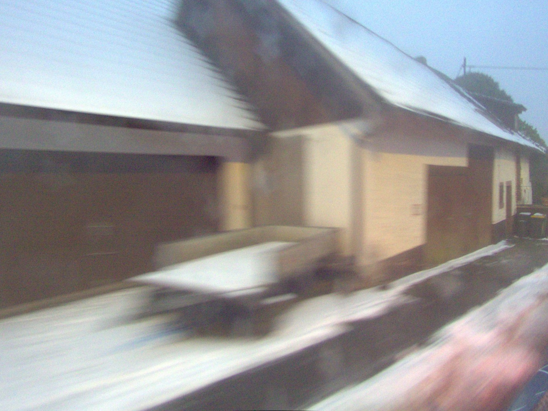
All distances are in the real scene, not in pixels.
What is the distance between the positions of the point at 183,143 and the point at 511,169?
1318cm

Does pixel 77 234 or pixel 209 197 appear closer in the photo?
pixel 77 234

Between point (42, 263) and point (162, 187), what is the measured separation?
2170 mm

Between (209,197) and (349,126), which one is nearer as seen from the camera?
(349,126)

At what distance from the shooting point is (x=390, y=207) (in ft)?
19.8

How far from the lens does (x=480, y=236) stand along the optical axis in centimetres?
1024

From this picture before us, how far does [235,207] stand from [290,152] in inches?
65.6

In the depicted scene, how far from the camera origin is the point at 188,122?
18.1 ft

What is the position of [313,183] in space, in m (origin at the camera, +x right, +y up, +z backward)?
(0.74, 0.39, -6.31)

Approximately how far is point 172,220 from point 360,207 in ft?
11.3

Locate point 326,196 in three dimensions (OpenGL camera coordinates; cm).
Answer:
(95, 16, -616)

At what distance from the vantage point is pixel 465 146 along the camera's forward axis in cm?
894

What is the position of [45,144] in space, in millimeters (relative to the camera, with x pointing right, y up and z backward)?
(-3209, 824, -4784)

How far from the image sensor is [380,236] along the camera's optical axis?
5791 millimetres

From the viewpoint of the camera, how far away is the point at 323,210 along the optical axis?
6.20 metres

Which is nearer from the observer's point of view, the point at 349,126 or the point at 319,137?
the point at 349,126

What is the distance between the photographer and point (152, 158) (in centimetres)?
613

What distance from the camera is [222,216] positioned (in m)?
7.32

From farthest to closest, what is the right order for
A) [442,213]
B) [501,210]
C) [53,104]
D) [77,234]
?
1. [501,210]
2. [442,213]
3. [77,234]
4. [53,104]

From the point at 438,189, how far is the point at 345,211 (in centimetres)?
315

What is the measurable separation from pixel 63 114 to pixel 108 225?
1787 millimetres

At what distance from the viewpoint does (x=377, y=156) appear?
5.64 meters

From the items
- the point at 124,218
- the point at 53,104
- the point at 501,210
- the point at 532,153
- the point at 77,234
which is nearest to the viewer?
the point at 53,104
